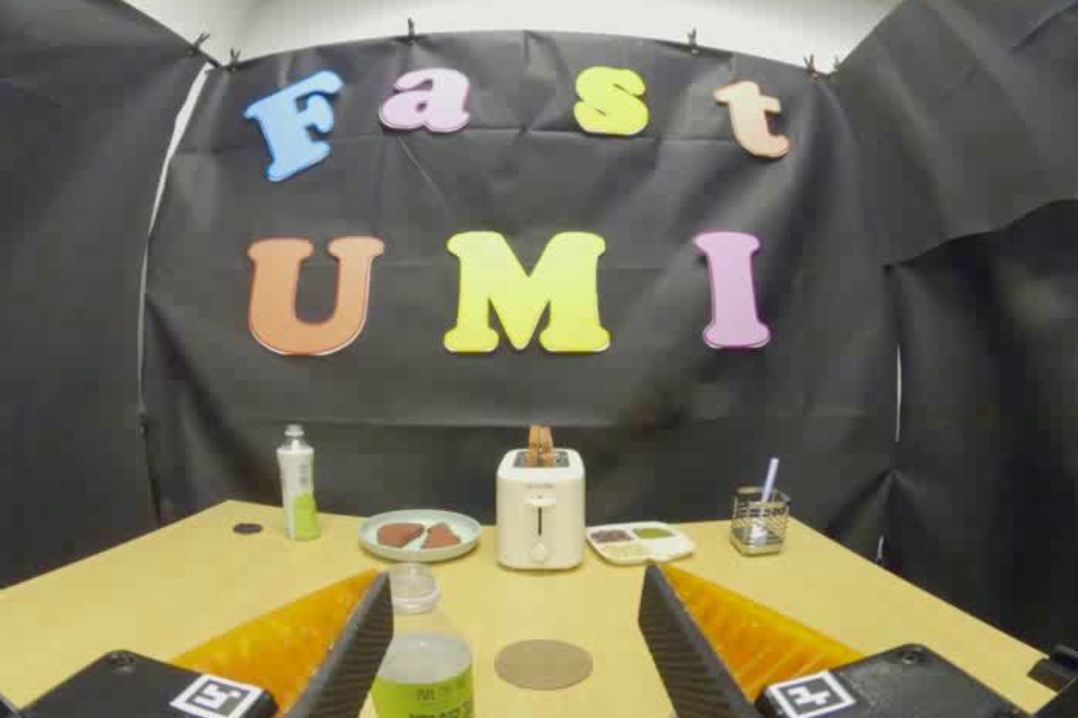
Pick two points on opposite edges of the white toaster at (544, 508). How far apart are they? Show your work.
Real size ~ 12.0 cm
Edge pixels: (498, 508), (584, 508)
Size in the image = 584 - 498 = 86 px
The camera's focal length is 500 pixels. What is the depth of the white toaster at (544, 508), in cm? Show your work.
Depth = focal length * real size / size in the image = 500 * 12.0 / 86 = 69.8 cm
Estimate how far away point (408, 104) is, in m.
1.01
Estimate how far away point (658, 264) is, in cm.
102.7
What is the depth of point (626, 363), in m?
1.01
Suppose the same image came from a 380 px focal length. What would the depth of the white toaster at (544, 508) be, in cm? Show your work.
Depth = focal length * real size / size in the image = 380 * 12.0 / 86 = 53.0 cm
